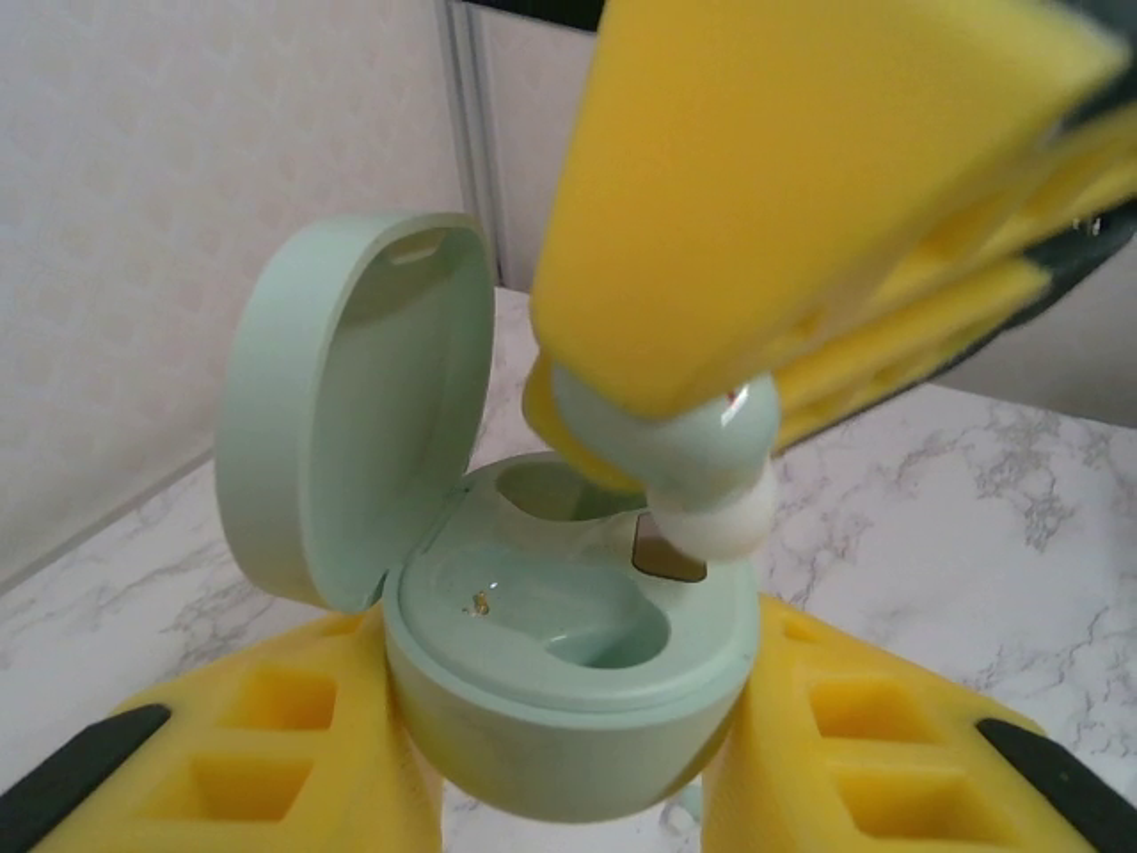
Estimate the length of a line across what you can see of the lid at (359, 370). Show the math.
Actual size ≈ 3.7 cm
Opposite edges: (304, 601), (397, 214)
Size in the image = sqrt((397 - 304)^2 + (601 - 214)^2) = 398 px
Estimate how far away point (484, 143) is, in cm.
80.0
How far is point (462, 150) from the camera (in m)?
0.804
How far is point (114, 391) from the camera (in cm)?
54.1
